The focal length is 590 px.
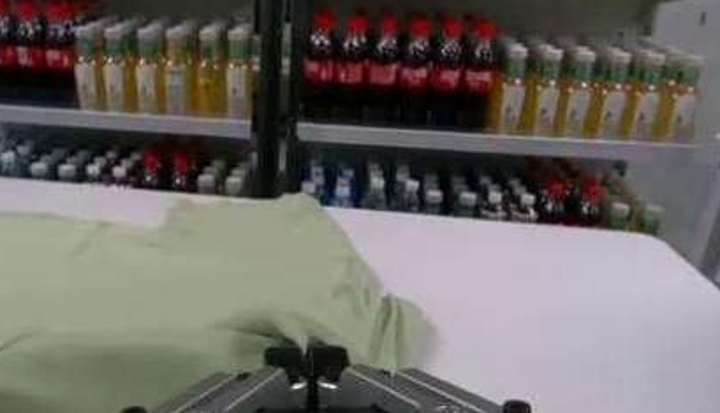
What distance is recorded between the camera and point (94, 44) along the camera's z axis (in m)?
1.31

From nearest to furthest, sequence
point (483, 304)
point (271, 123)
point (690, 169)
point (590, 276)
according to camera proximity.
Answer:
point (483, 304)
point (590, 276)
point (271, 123)
point (690, 169)

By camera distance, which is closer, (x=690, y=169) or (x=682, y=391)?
(x=682, y=391)

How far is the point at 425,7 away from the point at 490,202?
550mm

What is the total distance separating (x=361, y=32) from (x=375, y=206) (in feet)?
1.31

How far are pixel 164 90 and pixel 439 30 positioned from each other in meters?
0.65

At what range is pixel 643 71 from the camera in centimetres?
134.3

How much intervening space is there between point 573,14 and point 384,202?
2.394ft

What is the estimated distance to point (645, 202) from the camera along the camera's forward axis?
1.47m

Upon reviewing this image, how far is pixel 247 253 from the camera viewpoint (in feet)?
1.71

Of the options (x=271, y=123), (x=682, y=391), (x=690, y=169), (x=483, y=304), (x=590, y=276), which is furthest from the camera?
(x=690, y=169)

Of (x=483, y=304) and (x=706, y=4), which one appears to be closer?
(x=483, y=304)

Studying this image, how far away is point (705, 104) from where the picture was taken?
136.5cm

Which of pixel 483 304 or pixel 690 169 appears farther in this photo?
pixel 690 169

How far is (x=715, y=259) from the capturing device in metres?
1.26

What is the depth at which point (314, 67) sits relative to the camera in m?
1.32

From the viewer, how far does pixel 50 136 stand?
62.17 inches

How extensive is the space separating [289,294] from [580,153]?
3.539 ft

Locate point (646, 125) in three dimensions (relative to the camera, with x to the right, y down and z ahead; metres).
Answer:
(0.627, -0.176, 1.374)

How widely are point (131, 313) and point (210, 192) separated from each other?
1027 mm

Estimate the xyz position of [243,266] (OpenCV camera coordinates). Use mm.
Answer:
(-102, 52, 497)

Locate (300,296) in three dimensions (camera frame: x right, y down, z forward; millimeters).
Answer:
(-48, 71, 456)

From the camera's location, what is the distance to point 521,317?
1.573 ft
